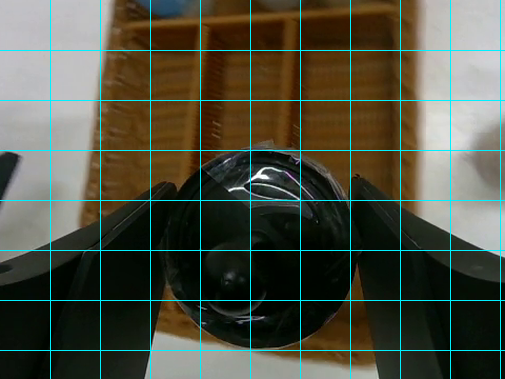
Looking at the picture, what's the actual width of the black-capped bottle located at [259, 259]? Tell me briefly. To fit around the black-capped bottle located at [259, 259], the fingers should spread 5.8 cm.
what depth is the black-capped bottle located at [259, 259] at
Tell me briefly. From the lens, the black-capped bottle located at [259, 259] is about 11.1 cm away.
